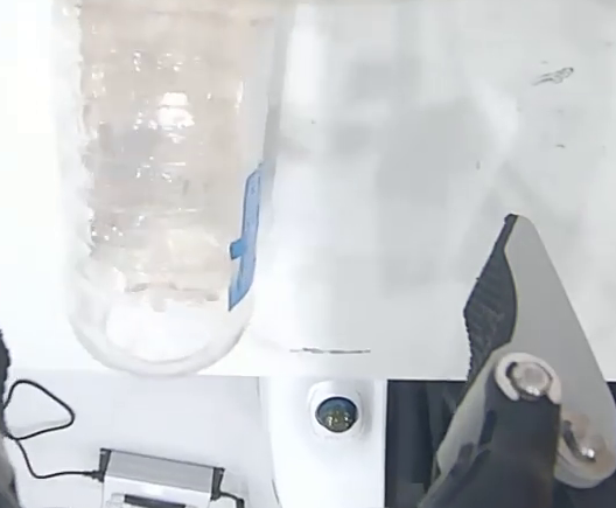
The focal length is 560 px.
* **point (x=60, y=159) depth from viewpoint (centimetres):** 20.0
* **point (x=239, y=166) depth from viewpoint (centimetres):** 17.1
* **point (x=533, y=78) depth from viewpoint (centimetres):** 19.7
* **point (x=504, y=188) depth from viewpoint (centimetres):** 22.3
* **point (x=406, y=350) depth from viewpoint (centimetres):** 27.2
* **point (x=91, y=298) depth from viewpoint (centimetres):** 18.5
